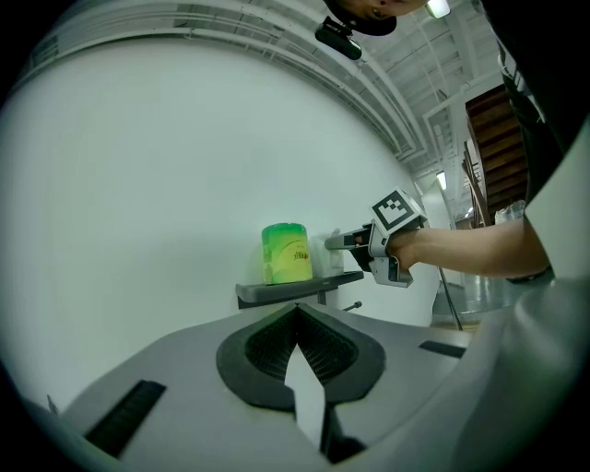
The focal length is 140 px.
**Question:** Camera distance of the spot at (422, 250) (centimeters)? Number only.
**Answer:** 18

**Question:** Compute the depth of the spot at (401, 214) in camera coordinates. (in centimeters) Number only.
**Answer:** 18

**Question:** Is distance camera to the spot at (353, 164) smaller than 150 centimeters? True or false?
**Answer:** True

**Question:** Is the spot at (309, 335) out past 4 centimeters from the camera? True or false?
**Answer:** True

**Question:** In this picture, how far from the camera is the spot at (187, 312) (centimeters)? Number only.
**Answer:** 19

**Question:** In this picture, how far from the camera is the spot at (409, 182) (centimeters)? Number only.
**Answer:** 180

